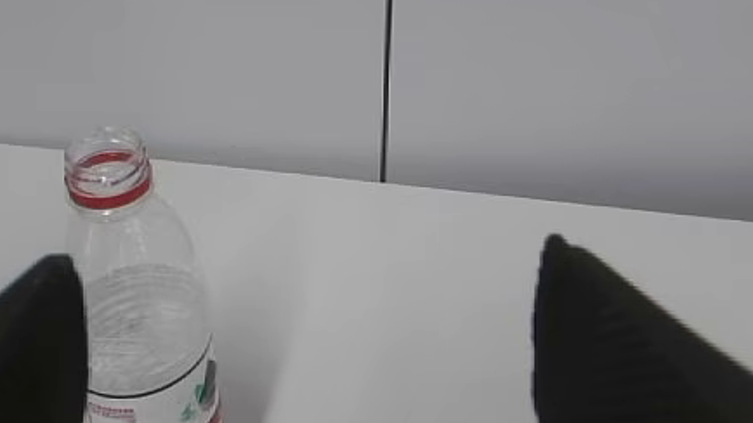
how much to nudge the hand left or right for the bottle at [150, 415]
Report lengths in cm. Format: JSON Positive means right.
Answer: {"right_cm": -6.2}
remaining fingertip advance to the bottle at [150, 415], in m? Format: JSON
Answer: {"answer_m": 0.169}
